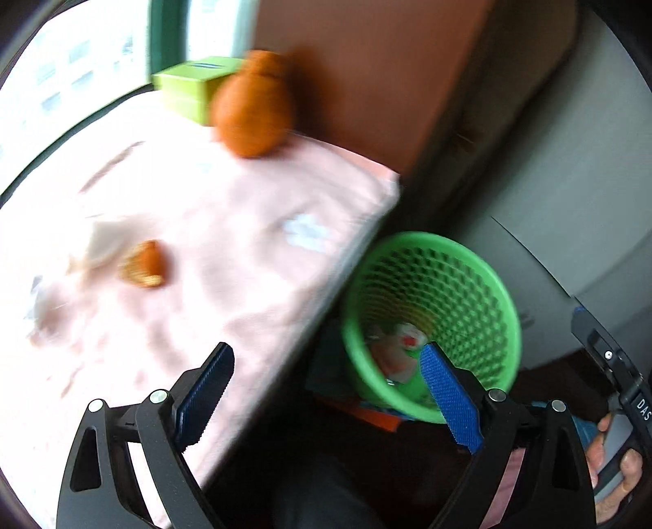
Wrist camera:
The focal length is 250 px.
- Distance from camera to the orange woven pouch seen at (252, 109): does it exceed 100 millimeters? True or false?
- True
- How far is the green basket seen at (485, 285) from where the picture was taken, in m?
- 0.347 meters
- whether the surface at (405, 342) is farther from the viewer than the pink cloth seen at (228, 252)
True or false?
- True
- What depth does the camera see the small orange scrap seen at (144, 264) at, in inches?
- 7.1 inches
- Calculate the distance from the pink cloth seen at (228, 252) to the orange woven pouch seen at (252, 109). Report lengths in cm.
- 17.2 centimeters
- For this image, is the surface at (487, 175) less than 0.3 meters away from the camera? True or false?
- False
